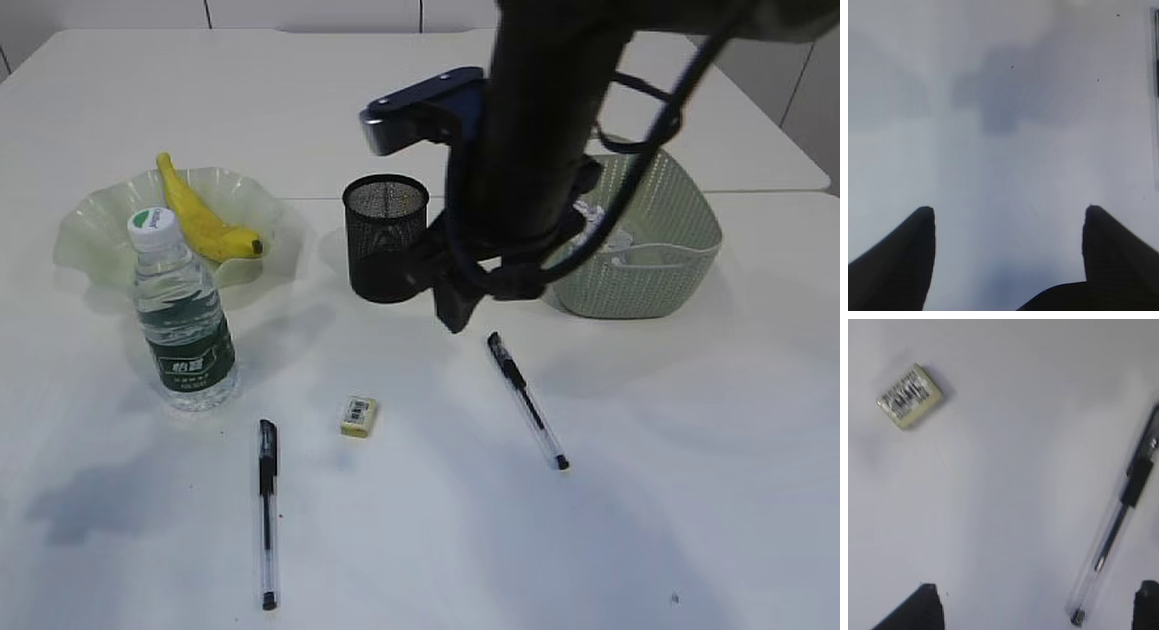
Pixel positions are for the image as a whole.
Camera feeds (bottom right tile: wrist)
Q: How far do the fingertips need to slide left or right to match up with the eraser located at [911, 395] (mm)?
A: It's 69 millimetres left.
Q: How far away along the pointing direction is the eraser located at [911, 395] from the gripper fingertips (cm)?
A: The eraser located at [911, 395] is 14.8 centimetres ahead.
